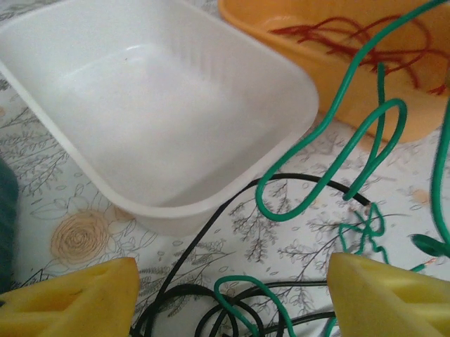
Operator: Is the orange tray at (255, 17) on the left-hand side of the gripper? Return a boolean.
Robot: false
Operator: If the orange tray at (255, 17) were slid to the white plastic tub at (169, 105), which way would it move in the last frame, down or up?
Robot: down
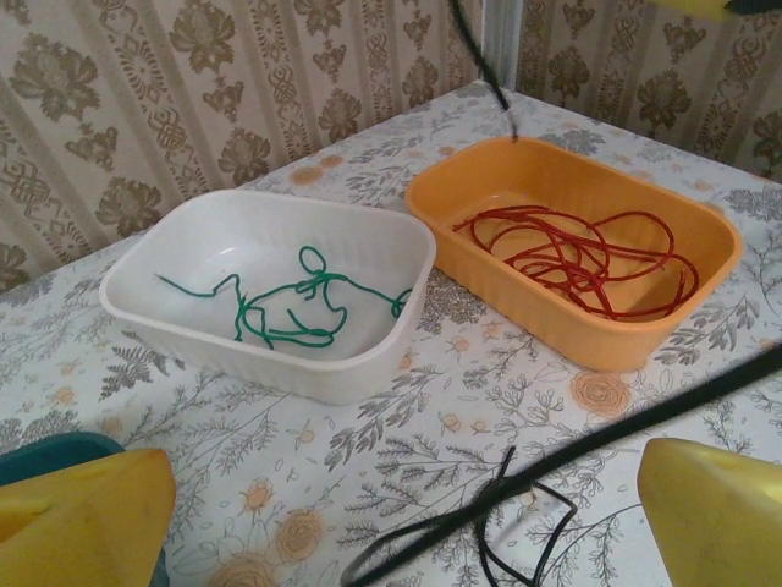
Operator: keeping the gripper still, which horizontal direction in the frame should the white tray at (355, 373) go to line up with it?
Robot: right
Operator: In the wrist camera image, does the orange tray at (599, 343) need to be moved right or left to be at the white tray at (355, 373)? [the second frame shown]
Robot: left
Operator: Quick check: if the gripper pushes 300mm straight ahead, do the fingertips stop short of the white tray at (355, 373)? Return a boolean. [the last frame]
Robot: false
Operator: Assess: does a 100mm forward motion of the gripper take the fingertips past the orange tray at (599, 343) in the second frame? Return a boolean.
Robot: false
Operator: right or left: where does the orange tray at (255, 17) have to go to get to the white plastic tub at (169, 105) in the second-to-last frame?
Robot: left
